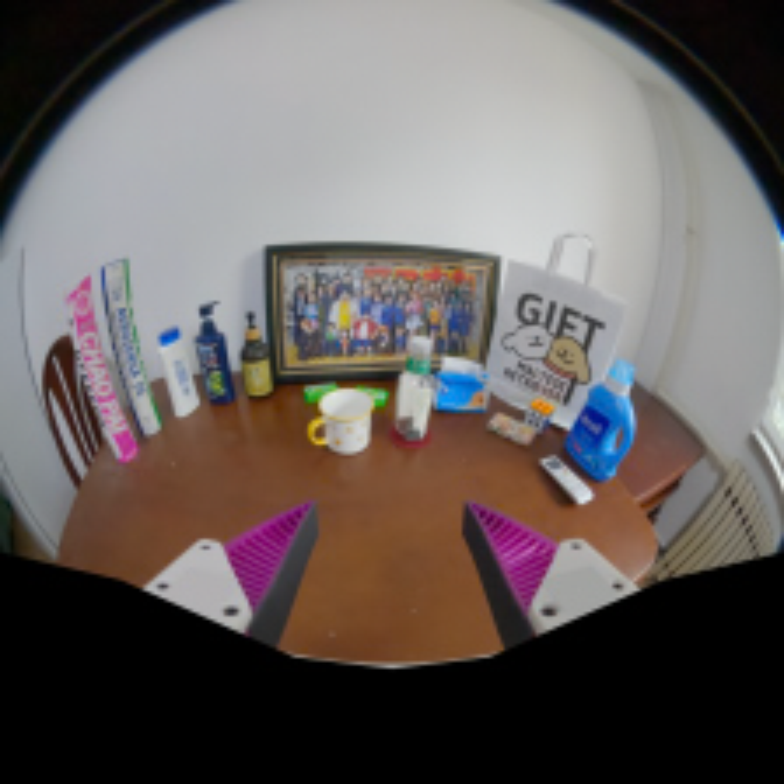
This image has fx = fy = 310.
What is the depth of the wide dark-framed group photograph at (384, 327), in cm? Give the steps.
True size ≈ 31.9 cm
Endpoints: (381, 248), (387, 374)
Size in pixels = √((387 − 381)² + (374 − 248)²) = 126 px
Depth = focal length × true size / size in pixels = 310 × 31.9 / 126 = 78.5 cm
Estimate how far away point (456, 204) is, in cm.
69.0
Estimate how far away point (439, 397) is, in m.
0.671
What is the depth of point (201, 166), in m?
0.469
